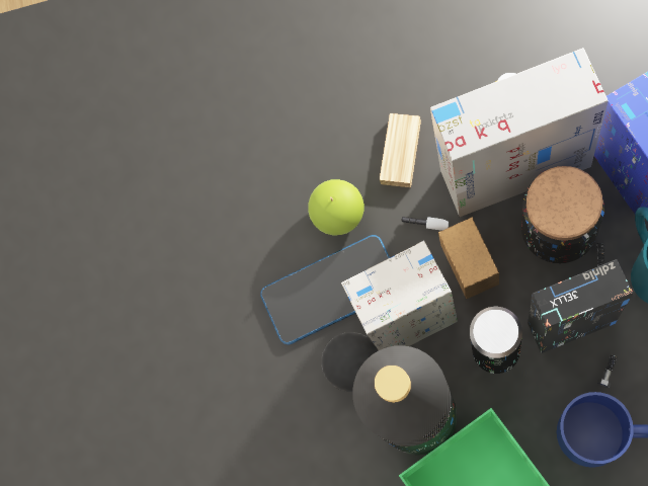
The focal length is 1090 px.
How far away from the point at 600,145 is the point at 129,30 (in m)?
0.613

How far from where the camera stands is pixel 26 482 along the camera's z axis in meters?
1.283

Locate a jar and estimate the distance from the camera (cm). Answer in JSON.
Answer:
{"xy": [562, 215], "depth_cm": 114.7}

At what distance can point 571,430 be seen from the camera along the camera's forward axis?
119.8 centimetres

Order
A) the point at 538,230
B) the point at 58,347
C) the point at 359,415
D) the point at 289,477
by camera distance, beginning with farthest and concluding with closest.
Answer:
the point at 58,347 → the point at 289,477 → the point at 538,230 → the point at 359,415

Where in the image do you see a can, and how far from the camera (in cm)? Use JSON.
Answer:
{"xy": [495, 339], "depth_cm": 110.5}

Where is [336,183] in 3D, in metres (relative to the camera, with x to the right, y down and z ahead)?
(0.015, -0.068, 1.257)

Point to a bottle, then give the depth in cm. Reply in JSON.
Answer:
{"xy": [405, 399], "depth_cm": 95.0}

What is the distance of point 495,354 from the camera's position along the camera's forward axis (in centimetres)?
110.3

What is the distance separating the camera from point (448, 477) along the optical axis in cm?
120.7

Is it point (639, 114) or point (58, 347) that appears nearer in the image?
point (639, 114)

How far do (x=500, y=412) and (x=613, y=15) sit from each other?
1.620 feet

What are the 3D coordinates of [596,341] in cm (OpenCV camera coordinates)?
(30.5, 11.0, 122.1)

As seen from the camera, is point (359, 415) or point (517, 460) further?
point (517, 460)

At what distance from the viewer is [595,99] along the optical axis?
1070 mm

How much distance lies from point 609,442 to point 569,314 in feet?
0.685

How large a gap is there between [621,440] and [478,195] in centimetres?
30.9

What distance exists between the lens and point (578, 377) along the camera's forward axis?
1215 millimetres

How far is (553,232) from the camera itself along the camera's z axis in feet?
3.752

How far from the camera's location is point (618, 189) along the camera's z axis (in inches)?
49.44
